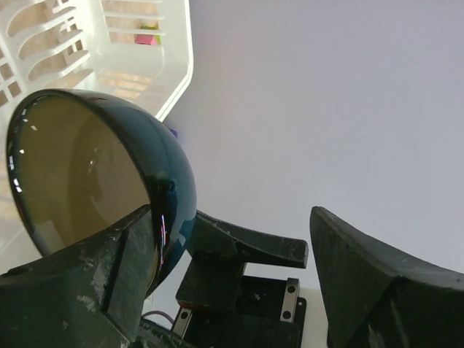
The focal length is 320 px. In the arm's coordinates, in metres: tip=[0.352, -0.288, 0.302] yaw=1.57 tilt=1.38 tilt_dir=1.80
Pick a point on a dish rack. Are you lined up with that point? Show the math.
Dish rack: pixel (6, 47)
Where the gripper would land if lowered vertically: (181, 206)
Offset right in the picture ≈ 0.169 m (measured in the arm's xy plane; from this camera angle, the point appears left of the landing spot)
Offset up in the picture ≈ 0.019 m
Picture right, in the arm's axes = (cos(yaw), sin(yaw)) = (cos(1.57), sin(1.57)) = (0.001, 1.000)
Picture up, in the arm's axes = (-sin(yaw), cos(yaw)) = (-1.000, 0.001)
Move = offset right · picture right + offset up · picture up = 0.169 · (0.001, 1.000) + 0.019 · (-1.000, 0.001) = (-0.019, 0.169) m
Target = tip + move = (0.352, -0.288) + (-0.019, 0.169) = (0.333, -0.119) m
Length of the move = √((-0.019)² + 0.169²) = 0.170 m
Lined up (within 0.02 m)? 0.170 ≥ 0.02, so no
